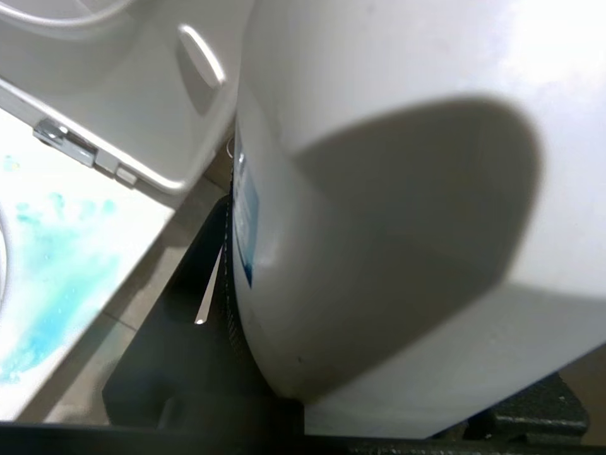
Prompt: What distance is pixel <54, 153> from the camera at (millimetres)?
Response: I'd say 360 millimetres.

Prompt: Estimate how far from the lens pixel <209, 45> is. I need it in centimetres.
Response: Looks like 26.7 centimetres.

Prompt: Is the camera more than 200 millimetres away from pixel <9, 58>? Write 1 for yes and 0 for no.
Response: 1

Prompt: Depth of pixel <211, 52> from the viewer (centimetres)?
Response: Its depth is about 26.9 centimetres.

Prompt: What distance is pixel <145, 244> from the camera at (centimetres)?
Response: Maybe 38.5 centimetres.

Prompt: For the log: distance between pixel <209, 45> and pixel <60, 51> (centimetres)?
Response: Close to 12.1 centimetres.

